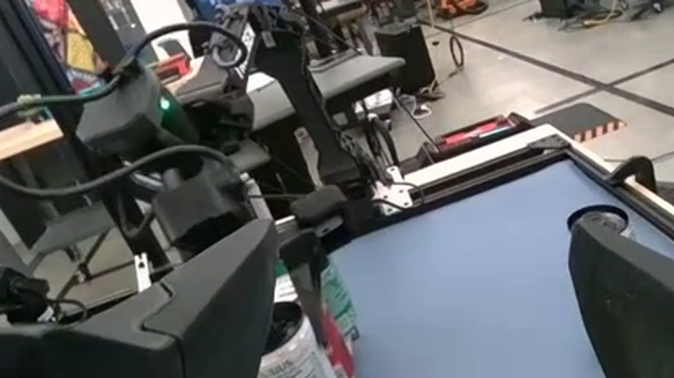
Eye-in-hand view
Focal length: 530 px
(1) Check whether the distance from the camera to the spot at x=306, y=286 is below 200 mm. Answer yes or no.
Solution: No
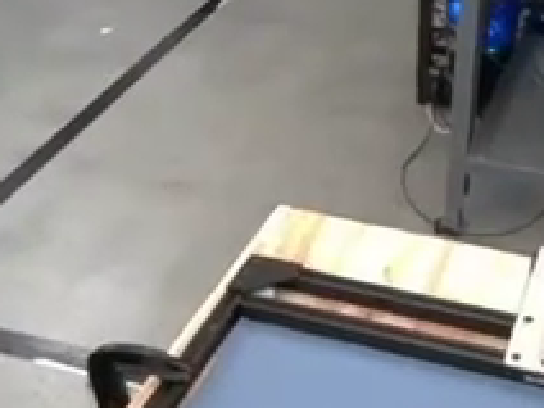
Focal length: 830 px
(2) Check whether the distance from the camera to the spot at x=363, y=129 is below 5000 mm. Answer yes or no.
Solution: Yes
